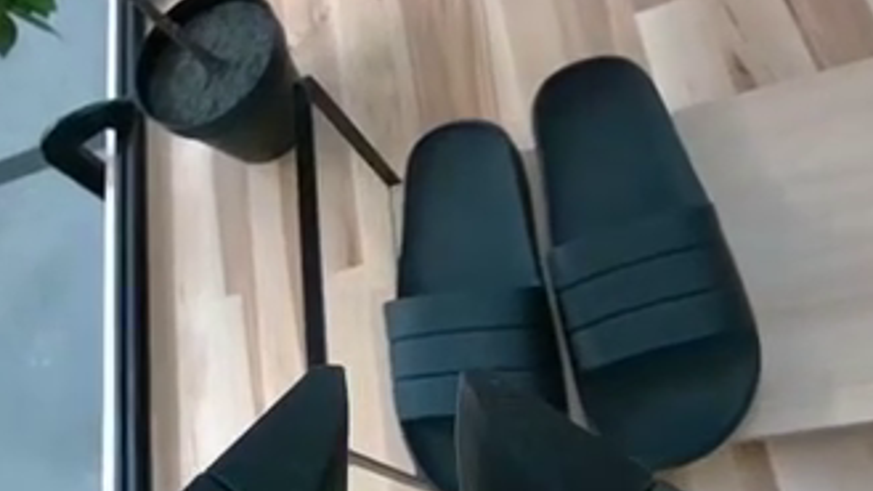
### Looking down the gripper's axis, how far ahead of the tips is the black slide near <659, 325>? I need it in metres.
0.303 m from the fingertips.

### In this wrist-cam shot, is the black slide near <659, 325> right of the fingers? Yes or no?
Yes.

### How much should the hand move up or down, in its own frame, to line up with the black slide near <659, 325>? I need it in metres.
Shift 0.123 m down.

